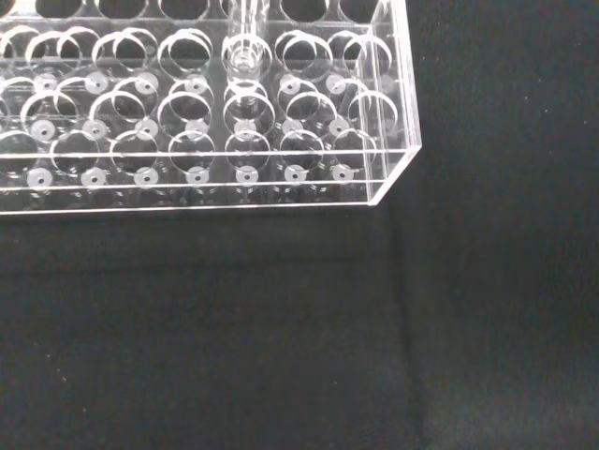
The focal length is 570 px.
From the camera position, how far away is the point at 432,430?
262 millimetres

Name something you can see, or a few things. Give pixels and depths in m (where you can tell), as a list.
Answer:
- rack [310,177]: 0.277 m
- tube [244,37]

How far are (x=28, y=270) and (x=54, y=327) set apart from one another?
0.029 metres

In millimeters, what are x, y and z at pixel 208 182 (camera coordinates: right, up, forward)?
(-44, 20, 268)

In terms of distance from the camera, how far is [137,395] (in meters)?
0.252

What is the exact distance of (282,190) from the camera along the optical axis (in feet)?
0.926

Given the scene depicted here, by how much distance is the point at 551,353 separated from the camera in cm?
27.8

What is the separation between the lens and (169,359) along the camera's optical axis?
0.845ft

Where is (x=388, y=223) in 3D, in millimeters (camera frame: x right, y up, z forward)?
(44, 1, 286)

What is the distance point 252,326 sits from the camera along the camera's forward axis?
265mm

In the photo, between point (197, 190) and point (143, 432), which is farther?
point (197, 190)

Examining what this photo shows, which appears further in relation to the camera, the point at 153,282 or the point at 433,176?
the point at 433,176

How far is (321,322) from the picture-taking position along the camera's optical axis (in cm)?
26.9

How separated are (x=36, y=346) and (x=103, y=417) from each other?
0.043 metres

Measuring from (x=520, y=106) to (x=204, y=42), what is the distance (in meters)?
0.171

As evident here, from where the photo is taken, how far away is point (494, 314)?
28.0 cm

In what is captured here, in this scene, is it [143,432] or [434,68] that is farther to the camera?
[434,68]
